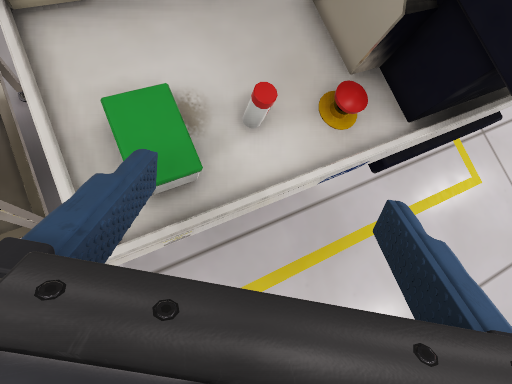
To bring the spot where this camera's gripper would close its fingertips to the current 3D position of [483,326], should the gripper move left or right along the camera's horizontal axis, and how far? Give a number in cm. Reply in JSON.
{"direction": "right", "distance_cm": 5.7}

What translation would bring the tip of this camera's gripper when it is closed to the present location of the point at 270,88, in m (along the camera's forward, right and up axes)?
(0.145, 0.007, 0.099)

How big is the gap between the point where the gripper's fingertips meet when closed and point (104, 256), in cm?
7.9

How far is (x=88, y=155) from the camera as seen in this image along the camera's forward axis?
297mm

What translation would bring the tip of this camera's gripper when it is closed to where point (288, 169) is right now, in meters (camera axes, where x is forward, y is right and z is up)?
(0.193, 0.029, 0.026)

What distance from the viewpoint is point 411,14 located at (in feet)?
1.024

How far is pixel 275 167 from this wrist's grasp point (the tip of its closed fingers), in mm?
193

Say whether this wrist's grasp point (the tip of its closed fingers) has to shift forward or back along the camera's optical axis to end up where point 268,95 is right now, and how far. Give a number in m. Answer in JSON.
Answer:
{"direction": "forward", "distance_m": 0.142}

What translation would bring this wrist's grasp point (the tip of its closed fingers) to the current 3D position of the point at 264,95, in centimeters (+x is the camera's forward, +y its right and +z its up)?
(14.1, 0.1, 9.2)

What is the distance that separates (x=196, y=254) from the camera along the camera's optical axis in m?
1.088

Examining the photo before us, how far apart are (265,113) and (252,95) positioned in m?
0.027

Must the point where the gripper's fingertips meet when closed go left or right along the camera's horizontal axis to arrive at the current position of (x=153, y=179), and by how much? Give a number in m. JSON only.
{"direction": "left", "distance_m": 0.055}

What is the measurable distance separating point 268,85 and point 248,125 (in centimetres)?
5.6

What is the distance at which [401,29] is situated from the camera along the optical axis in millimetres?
335

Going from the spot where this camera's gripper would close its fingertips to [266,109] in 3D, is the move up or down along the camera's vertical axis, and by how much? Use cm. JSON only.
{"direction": "up", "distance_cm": 8.2}

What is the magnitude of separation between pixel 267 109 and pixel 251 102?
0.017 m

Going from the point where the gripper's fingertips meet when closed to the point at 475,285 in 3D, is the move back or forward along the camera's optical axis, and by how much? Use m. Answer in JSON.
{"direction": "back", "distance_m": 0.048}

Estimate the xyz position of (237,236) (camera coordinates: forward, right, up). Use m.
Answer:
(1.139, -0.068, -0.163)

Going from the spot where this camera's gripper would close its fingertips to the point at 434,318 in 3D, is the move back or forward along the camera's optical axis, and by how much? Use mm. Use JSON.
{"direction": "back", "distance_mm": 49}

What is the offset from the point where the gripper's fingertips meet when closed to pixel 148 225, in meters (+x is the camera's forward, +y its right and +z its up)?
(0.143, -0.109, -0.031)
